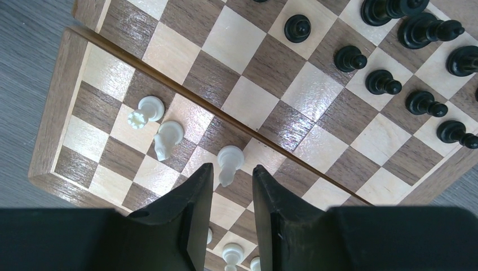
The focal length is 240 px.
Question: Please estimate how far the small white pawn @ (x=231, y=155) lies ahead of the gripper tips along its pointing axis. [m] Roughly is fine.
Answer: 0.02

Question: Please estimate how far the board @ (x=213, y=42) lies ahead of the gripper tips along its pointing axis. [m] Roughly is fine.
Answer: 0.06

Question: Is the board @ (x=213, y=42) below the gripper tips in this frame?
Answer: no

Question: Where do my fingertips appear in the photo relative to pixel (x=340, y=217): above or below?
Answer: above

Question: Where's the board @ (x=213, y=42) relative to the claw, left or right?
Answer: left

